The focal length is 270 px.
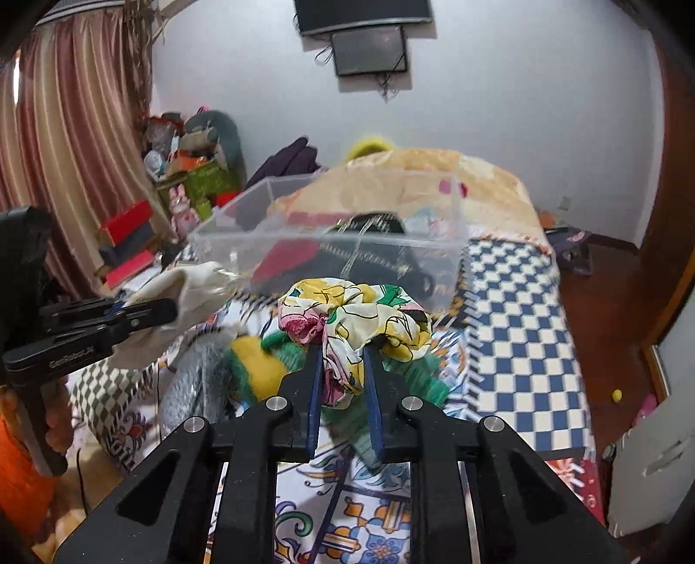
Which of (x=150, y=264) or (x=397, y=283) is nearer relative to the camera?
(x=397, y=283)

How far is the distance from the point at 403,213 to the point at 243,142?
174.4cm

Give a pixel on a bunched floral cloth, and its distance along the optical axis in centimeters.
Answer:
(348, 313), 12.7 centimeters

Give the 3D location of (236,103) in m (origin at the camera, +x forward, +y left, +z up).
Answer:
(1.408, 0.696, 1.256)

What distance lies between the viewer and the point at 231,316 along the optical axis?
0.256 metres

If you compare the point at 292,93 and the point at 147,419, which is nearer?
the point at 147,419

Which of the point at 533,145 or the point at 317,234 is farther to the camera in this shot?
the point at 533,145

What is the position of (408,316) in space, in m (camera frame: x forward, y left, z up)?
(0.135, -0.036, -0.015)

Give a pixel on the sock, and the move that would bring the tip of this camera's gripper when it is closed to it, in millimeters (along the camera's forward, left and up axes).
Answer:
(191,286), offset (39, 105, 37)

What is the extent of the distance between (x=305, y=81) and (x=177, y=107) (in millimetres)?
1103

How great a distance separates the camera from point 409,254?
0.181 metres

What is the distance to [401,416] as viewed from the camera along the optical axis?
0.071m

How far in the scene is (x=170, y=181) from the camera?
1.375 m

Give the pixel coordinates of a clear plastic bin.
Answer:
(330,243)

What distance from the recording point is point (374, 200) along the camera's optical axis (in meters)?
0.328

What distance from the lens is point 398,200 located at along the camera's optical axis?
12.44 inches

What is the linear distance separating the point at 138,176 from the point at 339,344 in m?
1.991

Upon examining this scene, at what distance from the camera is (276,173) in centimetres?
89.2

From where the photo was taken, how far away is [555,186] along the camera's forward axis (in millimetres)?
1193
